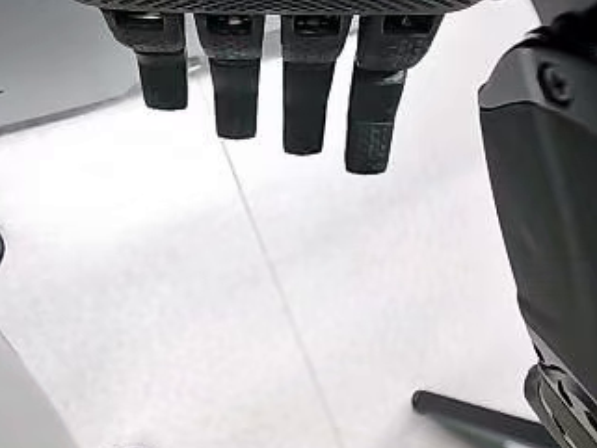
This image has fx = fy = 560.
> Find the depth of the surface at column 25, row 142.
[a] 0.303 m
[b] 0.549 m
b
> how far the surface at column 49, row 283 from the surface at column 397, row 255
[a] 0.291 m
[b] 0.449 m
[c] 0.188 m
b
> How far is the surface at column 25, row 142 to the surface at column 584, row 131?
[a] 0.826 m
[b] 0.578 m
b
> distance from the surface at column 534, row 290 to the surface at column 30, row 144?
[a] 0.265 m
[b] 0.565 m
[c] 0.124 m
b
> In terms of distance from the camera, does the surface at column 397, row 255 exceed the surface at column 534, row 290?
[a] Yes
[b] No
a
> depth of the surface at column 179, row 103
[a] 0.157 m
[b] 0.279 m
a
